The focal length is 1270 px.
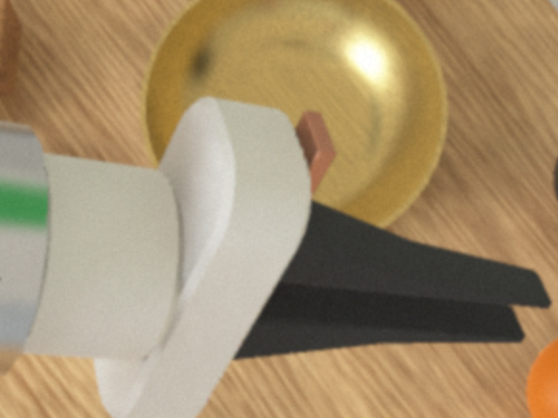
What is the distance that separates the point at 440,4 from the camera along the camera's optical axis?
0.751 m

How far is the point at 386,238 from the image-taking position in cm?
41.1

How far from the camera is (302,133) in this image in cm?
36.8

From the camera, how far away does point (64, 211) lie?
34.9 centimetres

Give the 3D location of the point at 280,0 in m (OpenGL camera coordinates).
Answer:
(0.001, 0.117, -0.723)

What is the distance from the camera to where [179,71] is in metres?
0.712

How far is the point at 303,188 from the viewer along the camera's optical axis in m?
0.355

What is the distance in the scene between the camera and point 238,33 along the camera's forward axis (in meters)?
0.727

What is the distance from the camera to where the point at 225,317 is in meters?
0.373

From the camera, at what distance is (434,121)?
2.270 feet
